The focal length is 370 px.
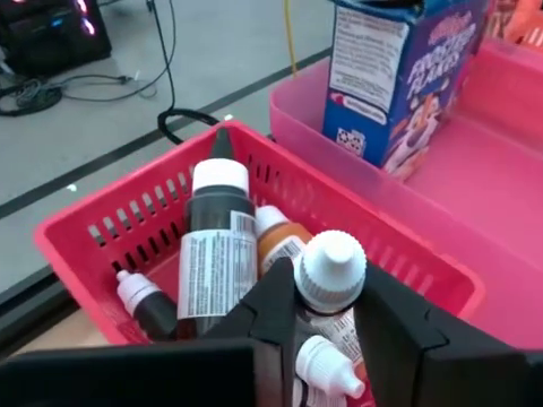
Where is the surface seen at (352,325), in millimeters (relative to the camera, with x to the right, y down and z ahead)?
(34, 51, 151)

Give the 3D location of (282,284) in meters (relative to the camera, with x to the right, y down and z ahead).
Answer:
(0.003, 0.019, 0.086)

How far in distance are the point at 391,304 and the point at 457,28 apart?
0.515 ft

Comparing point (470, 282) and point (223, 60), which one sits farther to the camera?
point (223, 60)

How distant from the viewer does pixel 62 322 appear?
0.19 meters

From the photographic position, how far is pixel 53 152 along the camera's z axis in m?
1.54

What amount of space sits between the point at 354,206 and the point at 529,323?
0.295 feet

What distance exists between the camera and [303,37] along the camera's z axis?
2261mm

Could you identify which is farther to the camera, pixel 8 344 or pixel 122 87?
pixel 122 87

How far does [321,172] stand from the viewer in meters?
0.19

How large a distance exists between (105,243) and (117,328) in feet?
0.20

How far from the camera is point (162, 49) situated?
2.08 m

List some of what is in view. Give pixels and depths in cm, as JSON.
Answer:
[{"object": "small white-capped bottle", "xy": [333, 269], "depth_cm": 7.8}, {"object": "red tray", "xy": [131, 221], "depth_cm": 18.4}]

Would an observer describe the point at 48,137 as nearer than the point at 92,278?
No

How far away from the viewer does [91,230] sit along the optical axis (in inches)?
6.89

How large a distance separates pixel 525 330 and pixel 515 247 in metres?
0.08

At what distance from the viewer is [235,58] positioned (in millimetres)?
2068

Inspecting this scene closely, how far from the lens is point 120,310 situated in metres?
0.17
